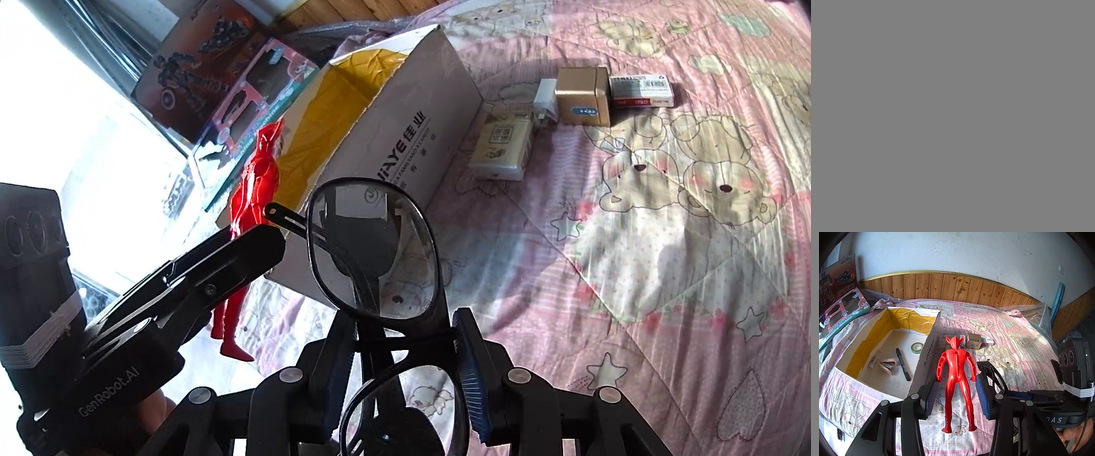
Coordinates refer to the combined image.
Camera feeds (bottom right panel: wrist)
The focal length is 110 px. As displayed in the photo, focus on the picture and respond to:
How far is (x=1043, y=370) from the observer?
38.9 cm

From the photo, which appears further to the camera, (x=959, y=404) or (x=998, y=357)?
(x=998, y=357)

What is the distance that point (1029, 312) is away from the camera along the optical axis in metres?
0.786

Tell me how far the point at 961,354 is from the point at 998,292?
77.0cm

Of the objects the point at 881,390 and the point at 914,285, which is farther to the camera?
the point at 914,285

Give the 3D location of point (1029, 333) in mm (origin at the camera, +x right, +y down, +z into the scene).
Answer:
(514, -107, 624)

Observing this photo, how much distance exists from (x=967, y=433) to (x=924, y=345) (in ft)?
0.777

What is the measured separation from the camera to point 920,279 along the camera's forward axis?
0.568m

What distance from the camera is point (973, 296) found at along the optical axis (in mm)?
702

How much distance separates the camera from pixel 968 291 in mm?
669

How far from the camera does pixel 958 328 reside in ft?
1.654

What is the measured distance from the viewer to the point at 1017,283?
62.0 cm

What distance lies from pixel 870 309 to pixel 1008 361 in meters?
0.802

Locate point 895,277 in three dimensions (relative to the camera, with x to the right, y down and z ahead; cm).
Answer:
(-42.4, -48.9, 51.8)

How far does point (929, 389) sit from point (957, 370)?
3.9cm

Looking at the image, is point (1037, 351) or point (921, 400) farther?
point (1037, 351)

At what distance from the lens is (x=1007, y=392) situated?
15.7 cm

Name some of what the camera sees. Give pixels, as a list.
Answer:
- cardboard box (929,352)
